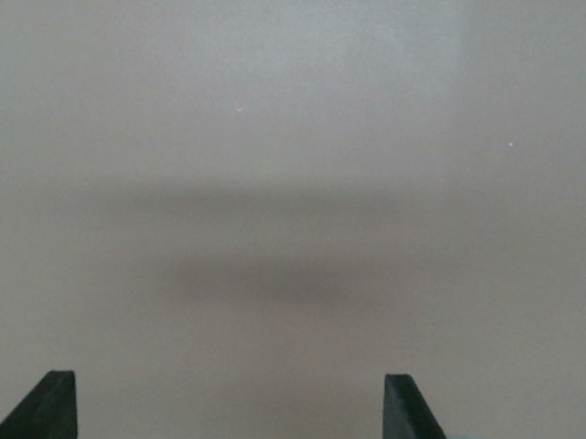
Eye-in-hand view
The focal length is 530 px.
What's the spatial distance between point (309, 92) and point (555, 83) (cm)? Estimated: 24.0cm.
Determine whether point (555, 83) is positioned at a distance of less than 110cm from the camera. yep
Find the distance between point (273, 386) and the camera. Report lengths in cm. Somewhere near 59.0cm.
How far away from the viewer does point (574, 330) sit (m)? About 0.578m from the camera.
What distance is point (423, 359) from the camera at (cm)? The depth is 58.4cm.
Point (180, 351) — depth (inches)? Maybe 22.8in.
